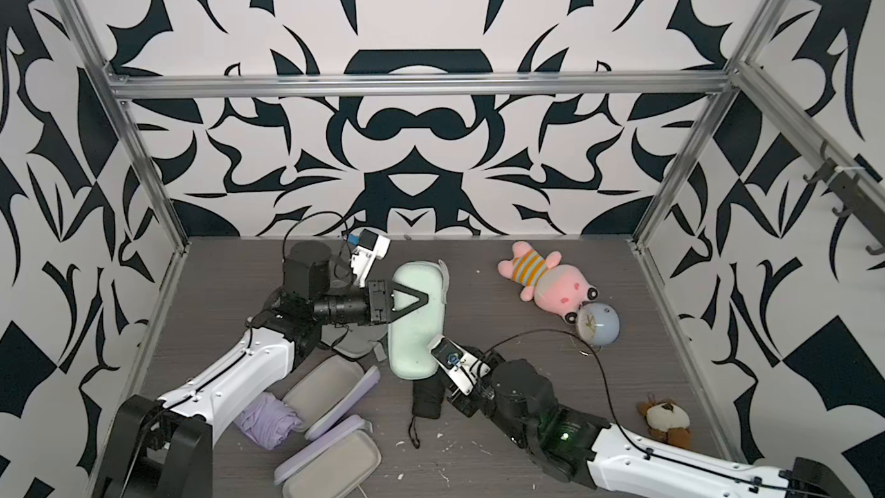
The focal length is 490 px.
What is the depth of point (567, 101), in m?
0.995
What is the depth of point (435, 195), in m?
1.170
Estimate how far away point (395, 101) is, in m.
0.993
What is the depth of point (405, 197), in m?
1.174
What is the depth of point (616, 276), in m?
1.215
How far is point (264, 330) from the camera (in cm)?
62.4
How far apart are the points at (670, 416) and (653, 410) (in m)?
0.031
